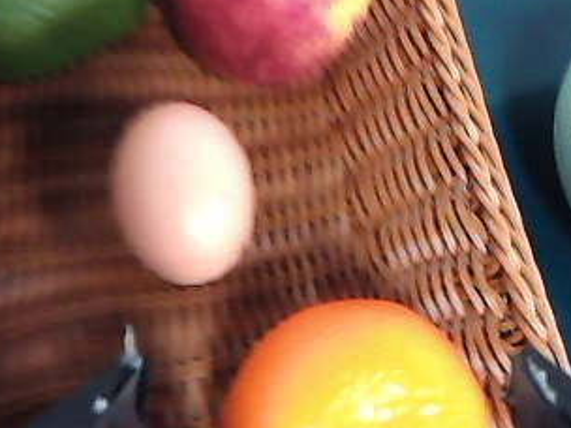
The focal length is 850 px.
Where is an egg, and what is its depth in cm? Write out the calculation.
Position in the image: (183, 192)
Edge pixels: (182, 102), (182, 284)
Span in pixels = 284 - 102 = 182 px
Actual span ≈ 6.0 cm
Distance from the camera = focal length · actual span / span in pixels = 850 · 6.0 / 182 = 28.0 cm
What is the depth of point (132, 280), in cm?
28.5
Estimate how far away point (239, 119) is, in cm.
31.8
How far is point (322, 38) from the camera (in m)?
0.284
